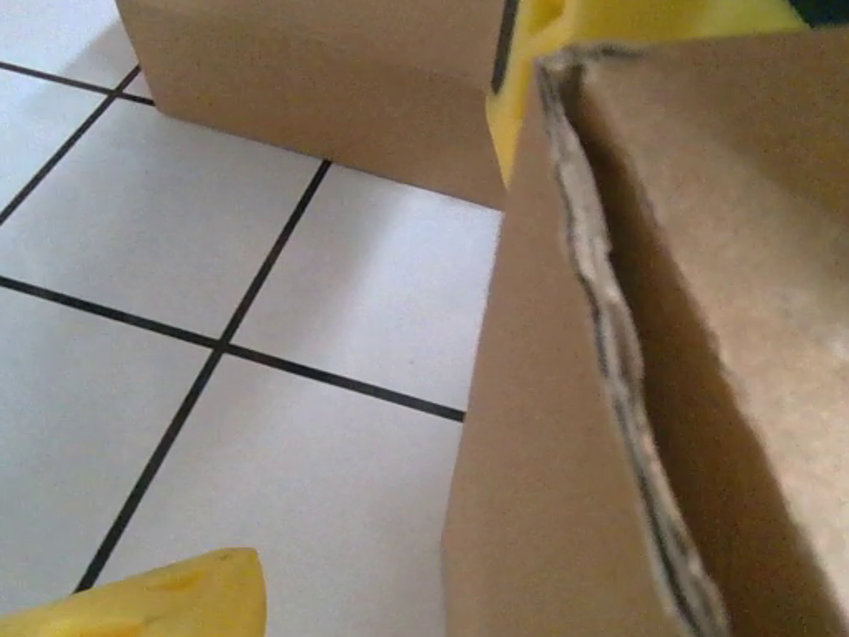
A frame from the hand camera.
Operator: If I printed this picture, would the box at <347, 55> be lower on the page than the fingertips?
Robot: no
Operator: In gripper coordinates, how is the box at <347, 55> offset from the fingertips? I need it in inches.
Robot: 1.3 inches to the left, then 2.4 inches up, then 6.6 inches forward
